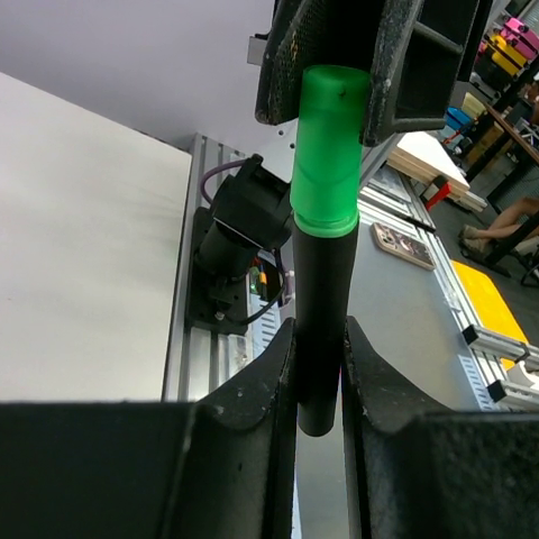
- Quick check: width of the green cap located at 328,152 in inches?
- ~0.5 inches.
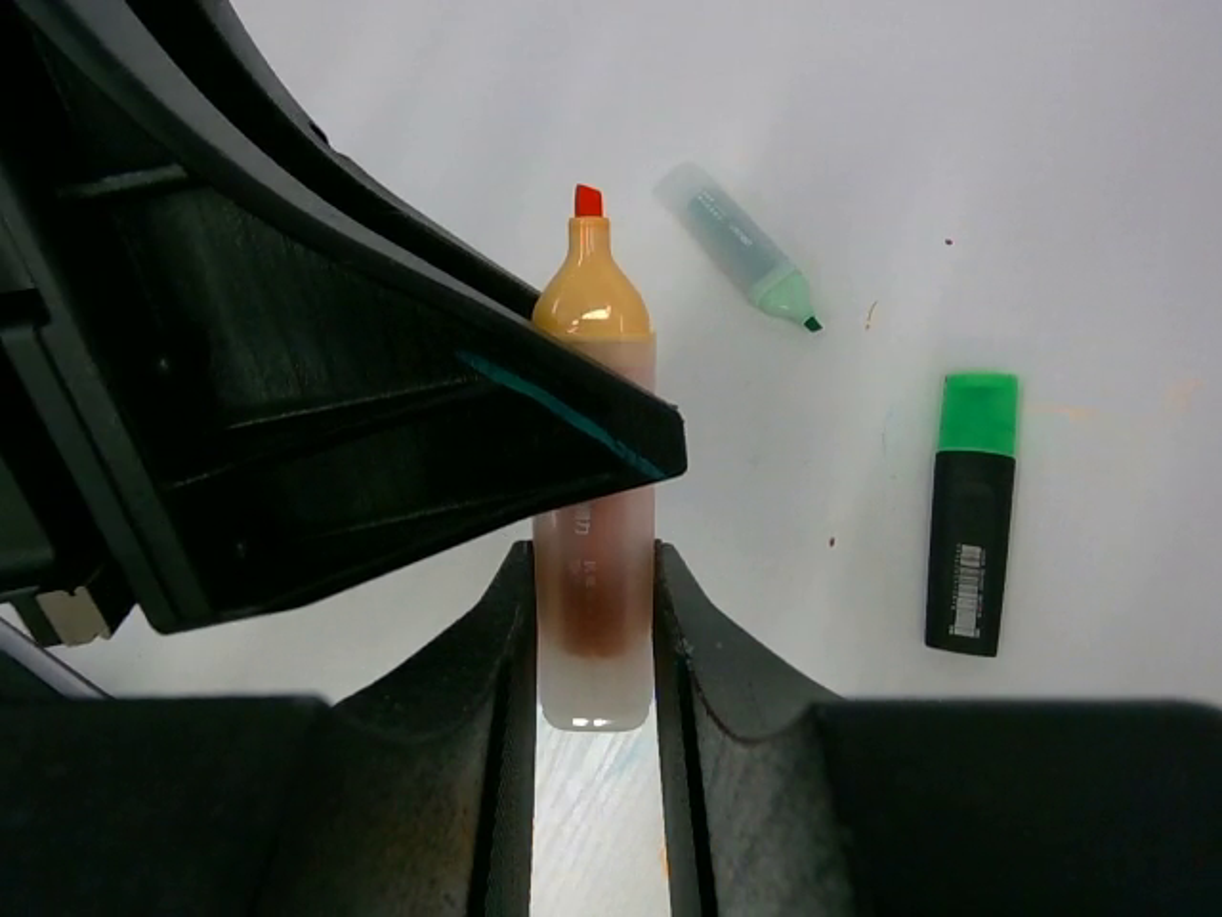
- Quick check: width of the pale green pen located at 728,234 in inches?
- ~0.9 inches.
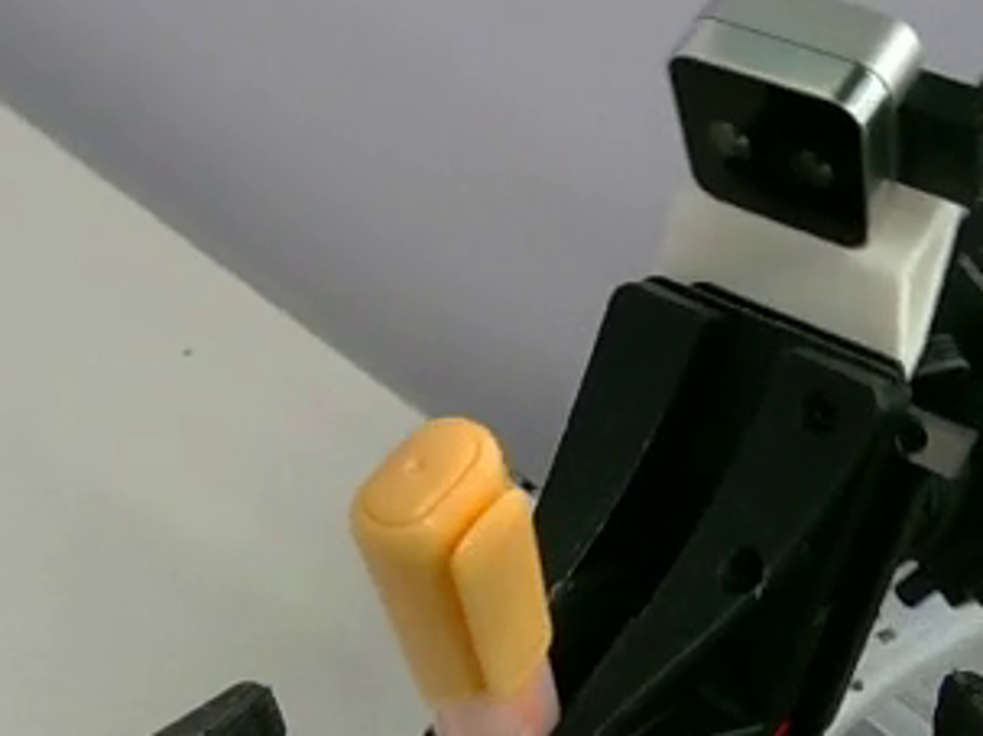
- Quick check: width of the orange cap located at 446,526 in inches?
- ~0.9 inches.
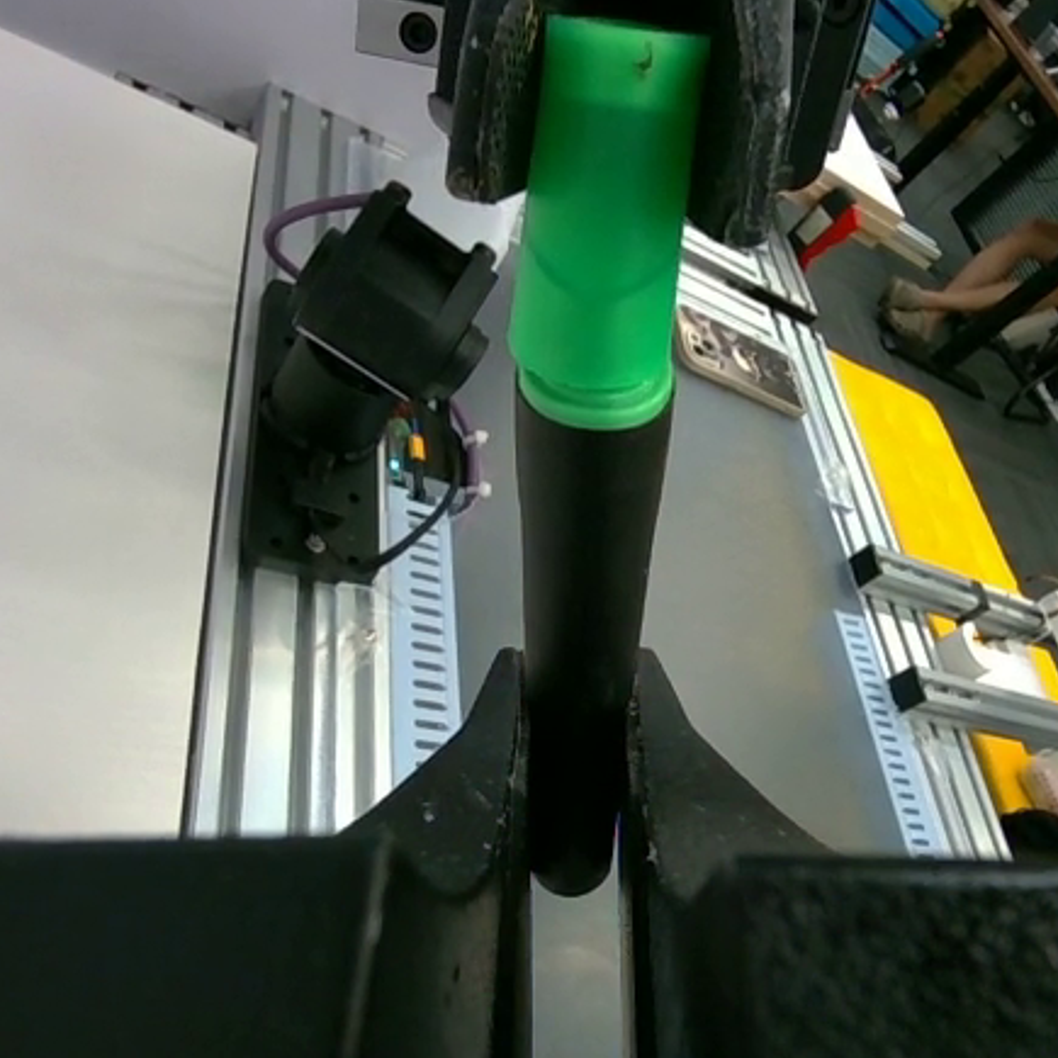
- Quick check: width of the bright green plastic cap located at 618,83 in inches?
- ~0.5 inches.
